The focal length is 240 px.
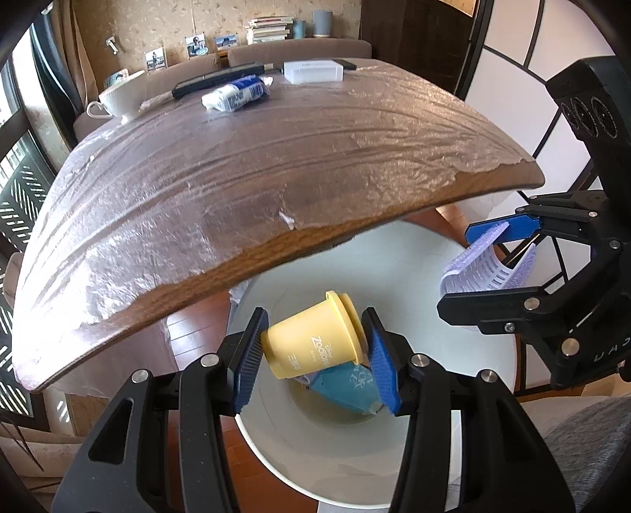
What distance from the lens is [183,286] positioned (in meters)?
0.11

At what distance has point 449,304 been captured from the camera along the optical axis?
0.329ft

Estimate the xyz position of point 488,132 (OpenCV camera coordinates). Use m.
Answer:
(0.236, -0.169, 0.230)

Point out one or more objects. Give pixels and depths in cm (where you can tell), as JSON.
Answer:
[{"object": "purple hair roller", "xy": [477, 272], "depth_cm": 11.4}, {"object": "blue packet", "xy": [347, 389]}, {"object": "yellow plastic cup", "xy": [312, 339], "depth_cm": 9.3}, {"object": "white box", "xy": [314, 71], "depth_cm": 26.0}, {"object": "black remote", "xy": [217, 79], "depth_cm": 27.2}, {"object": "white teacup", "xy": [120, 99]}]

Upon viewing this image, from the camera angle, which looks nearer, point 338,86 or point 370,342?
point 370,342

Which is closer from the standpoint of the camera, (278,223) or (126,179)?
(278,223)

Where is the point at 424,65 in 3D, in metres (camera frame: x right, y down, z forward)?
(0.766, -1.321, 1.130)

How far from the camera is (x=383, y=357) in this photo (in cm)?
7.9

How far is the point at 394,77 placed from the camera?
313 millimetres

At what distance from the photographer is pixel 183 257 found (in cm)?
12.3

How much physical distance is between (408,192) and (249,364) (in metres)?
0.14

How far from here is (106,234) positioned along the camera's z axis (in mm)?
130

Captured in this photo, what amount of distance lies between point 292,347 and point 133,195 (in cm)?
17.1

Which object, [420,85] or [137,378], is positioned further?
[420,85]

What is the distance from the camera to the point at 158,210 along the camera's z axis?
142mm

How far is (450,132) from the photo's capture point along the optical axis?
0.693ft

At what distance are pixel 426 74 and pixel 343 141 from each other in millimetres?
1738

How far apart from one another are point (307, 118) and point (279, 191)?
0.11m
